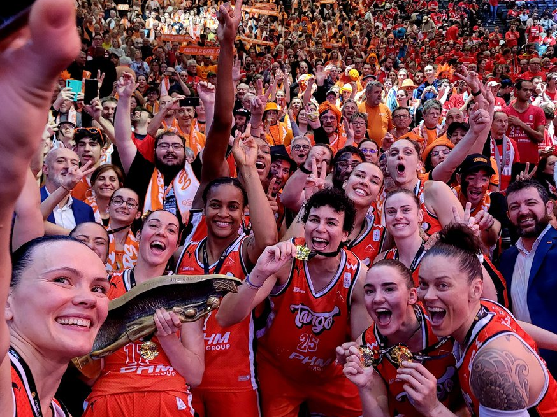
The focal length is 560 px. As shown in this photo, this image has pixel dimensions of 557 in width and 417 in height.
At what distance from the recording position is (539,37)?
22431 mm

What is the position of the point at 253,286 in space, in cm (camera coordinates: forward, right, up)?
(322, -14, -45)

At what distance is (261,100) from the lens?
6657 millimetres

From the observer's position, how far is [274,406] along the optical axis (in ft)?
12.1

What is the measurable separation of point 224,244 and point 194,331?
3.01 feet

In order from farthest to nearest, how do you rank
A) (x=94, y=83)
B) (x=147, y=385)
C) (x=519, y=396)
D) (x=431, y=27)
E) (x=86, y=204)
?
(x=431, y=27), (x=94, y=83), (x=86, y=204), (x=147, y=385), (x=519, y=396)

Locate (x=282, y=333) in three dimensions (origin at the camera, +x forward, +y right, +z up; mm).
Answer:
(3678, 28, -825)

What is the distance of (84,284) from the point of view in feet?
5.99

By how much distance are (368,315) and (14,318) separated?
2.33m

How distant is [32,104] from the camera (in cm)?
62

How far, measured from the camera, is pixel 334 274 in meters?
3.68

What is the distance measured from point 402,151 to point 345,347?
8.45ft

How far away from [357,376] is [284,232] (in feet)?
7.77

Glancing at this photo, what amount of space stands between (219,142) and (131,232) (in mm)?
1012

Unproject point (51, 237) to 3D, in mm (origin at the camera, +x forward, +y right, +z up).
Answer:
(1981, -792, -104)

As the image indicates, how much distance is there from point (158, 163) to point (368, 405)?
3349mm

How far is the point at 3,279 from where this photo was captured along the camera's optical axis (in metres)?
0.79

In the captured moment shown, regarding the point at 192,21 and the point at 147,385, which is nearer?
the point at 147,385

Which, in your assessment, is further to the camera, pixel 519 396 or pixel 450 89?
pixel 450 89

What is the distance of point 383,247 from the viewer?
453cm

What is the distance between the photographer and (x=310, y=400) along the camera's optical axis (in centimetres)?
381

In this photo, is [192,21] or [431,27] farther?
[431,27]

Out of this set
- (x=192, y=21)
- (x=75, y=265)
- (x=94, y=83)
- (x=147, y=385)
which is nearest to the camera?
(x=75, y=265)
